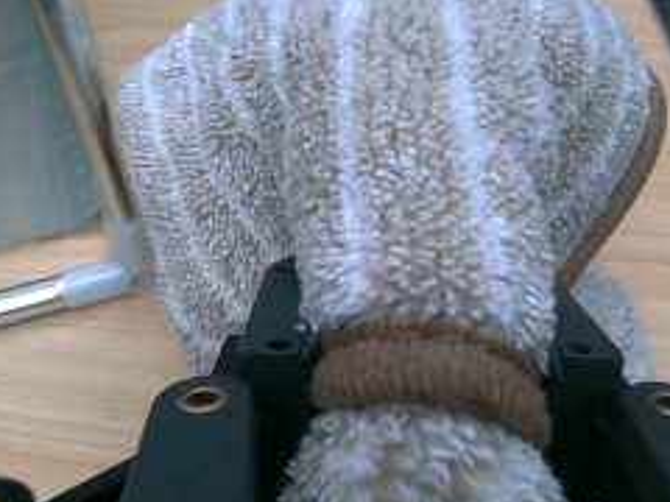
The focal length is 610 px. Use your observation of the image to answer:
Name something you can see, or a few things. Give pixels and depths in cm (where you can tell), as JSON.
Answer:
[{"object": "brown elastic band", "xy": [431, 377]}, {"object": "rolled terry towel", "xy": [420, 160], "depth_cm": 8.8}]

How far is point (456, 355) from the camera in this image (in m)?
0.072

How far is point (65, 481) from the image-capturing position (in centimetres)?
14.4

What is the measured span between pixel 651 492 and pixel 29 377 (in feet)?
0.512

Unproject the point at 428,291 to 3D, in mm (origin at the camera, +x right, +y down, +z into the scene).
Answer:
(12, 5, 77)

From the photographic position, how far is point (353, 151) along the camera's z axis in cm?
9.1

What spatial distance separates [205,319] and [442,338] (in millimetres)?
59

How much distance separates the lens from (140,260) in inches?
7.44

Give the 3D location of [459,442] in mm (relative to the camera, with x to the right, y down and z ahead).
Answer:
(14, 22, 67)

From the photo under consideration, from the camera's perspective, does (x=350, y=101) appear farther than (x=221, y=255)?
No

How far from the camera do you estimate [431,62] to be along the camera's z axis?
97mm

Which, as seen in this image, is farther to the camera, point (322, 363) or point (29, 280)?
point (29, 280)

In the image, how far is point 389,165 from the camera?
88 millimetres

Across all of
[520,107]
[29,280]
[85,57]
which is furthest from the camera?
[29,280]

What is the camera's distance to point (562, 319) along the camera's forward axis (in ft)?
0.286

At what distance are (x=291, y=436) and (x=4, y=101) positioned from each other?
23.9 centimetres

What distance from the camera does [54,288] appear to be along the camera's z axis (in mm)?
181
